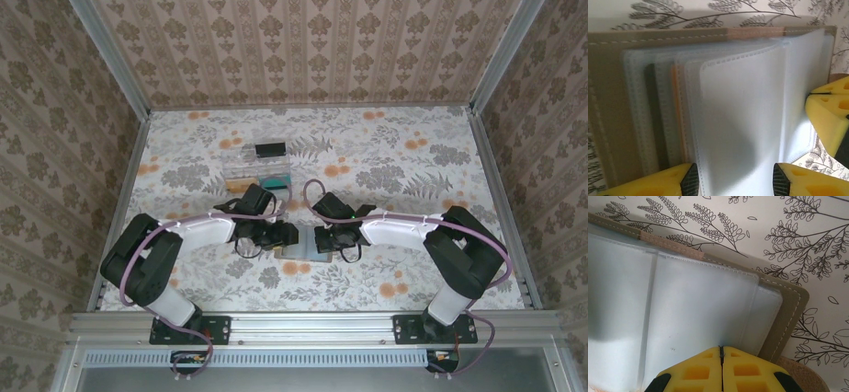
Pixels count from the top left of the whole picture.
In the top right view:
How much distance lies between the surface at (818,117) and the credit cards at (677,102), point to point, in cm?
9.7 cm
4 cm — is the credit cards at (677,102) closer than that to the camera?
No
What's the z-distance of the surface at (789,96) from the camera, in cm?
12.7 cm
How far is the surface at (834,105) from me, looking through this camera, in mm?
120 mm
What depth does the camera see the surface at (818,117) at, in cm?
13.1 cm
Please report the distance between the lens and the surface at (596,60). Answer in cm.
7.0 cm
